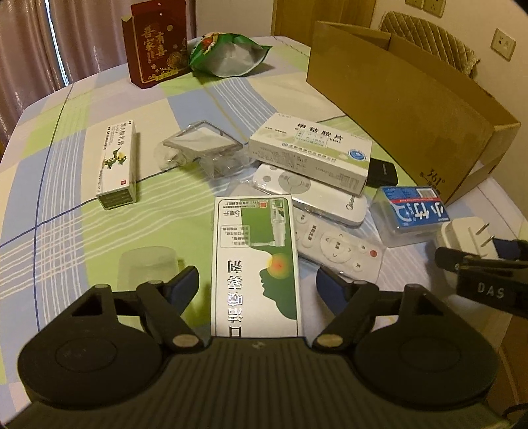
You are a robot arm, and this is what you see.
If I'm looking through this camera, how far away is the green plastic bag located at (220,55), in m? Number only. 0.354
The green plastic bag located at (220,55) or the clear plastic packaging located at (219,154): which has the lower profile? clear plastic packaging
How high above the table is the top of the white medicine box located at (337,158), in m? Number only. 0.044
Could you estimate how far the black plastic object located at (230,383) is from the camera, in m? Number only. 0.045
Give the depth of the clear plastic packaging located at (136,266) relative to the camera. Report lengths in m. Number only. 0.179
